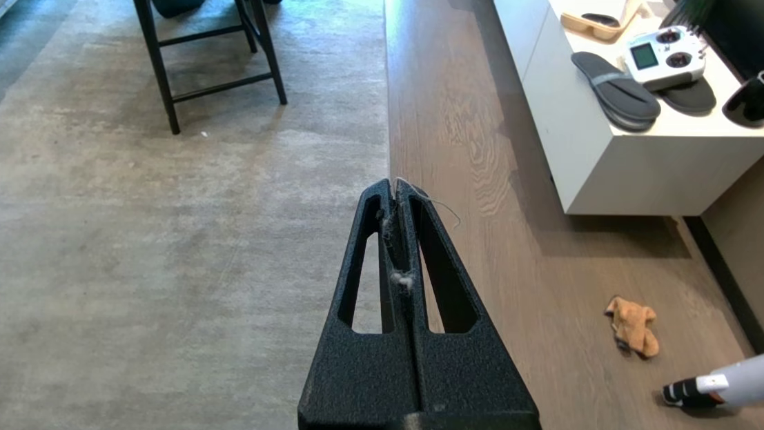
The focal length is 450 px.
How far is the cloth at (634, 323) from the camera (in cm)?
112.5
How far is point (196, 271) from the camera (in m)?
1.247
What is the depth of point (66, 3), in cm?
209.9
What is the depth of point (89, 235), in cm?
131.8
